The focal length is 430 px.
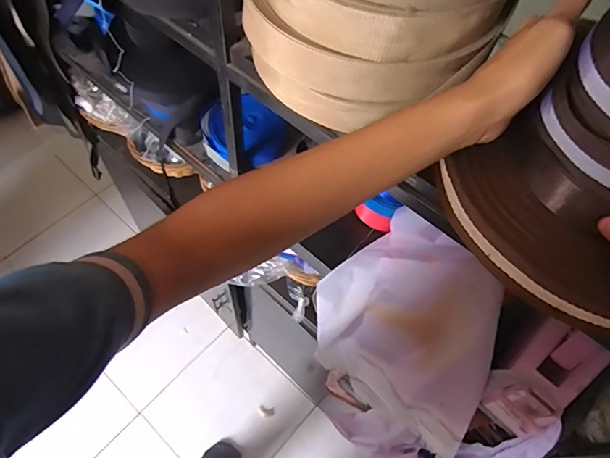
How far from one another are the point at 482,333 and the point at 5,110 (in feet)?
6.642

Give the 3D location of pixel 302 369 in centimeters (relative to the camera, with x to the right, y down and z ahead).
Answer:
(-0.9, 46.2, 141.0)

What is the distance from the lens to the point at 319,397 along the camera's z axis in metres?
1.418

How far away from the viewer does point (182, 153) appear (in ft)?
2.414

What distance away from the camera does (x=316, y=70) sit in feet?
1.161

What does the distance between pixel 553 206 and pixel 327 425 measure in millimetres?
1171

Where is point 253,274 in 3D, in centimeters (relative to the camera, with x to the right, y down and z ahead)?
(-9.1, 8.0, 75.8)

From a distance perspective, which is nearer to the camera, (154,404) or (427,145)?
(427,145)

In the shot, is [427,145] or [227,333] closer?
[427,145]

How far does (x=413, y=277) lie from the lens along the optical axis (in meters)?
0.580

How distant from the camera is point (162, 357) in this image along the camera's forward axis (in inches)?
55.80

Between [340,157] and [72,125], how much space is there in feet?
3.045

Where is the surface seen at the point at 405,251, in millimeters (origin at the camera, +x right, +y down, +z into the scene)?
(137, 31, 593)

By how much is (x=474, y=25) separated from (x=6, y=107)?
2021 millimetres

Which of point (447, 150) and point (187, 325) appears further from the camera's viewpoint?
point (187, 325)

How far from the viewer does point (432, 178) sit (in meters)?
0.373

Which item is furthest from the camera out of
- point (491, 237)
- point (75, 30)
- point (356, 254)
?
point (75, 30)

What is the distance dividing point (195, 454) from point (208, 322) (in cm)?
40.4

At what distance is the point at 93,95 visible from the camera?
3.018 feet

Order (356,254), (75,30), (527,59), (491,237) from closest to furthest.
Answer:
(527,59)
(491,237)
(356,254)
(75,30)

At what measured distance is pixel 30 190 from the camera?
167.8cm

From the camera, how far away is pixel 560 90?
0.293 meters

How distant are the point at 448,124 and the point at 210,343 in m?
1.312
